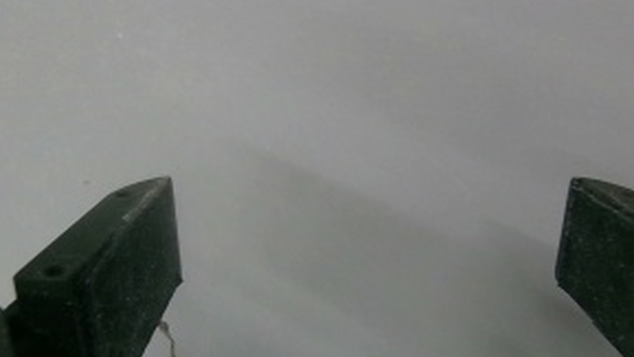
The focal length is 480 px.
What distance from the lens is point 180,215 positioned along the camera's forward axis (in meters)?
0.130

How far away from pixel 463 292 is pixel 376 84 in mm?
60

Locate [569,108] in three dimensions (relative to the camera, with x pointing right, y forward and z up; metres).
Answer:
(0.064, 0.119, 0.018)

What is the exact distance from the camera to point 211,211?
0.129m

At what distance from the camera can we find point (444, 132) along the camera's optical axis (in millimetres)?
123

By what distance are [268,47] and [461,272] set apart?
0.085m

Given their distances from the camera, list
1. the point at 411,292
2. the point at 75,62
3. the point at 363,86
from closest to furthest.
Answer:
the point at 411,292 → the point at 363,86 → the point at 75,62

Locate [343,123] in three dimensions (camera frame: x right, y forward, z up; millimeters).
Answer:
(7, 130, 15)

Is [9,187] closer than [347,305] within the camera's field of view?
No

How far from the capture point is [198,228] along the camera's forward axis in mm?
128

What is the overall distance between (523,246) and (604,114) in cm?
4.0

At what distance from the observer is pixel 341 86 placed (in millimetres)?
134

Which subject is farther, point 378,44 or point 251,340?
point 378,44

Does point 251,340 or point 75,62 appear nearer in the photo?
point 251,340

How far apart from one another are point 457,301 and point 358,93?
0.061 meters

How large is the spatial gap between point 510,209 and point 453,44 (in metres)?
0.049

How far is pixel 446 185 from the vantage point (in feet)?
0.390

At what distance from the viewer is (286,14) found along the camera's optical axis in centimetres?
14.6

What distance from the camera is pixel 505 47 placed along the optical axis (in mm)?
128

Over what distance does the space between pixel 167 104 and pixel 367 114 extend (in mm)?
60

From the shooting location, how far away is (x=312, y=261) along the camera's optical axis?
0.390 feet

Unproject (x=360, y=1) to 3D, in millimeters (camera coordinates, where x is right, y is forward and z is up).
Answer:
(13, 142, 53)

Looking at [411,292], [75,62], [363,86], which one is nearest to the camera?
[411,292]
